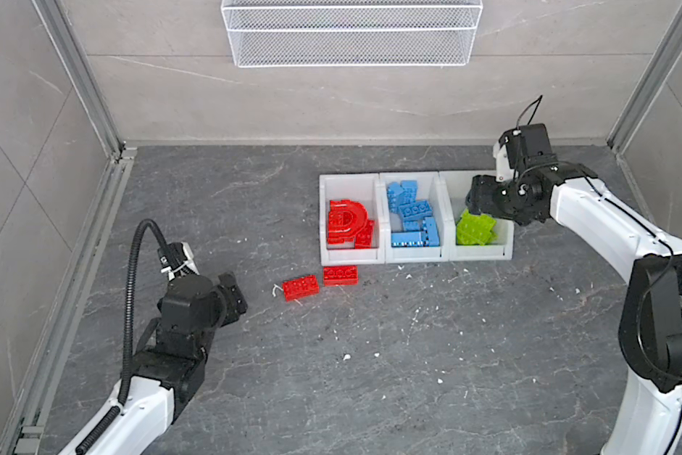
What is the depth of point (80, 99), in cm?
112.2
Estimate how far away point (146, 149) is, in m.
1.230
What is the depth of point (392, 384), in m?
0.881
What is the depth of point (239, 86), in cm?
115.2
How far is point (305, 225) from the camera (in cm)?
109.5
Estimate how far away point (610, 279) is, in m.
1.011
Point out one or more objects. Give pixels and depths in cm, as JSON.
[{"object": "red arch lego", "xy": [348, 222], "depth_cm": 103.5}, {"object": "white wire mesh basket", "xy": [311, 11], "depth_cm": 92.5}]
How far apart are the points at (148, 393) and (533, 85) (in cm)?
95.7
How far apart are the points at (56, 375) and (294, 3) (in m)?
0.765
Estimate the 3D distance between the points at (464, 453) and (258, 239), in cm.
53.0
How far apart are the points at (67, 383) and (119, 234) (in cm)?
30.3
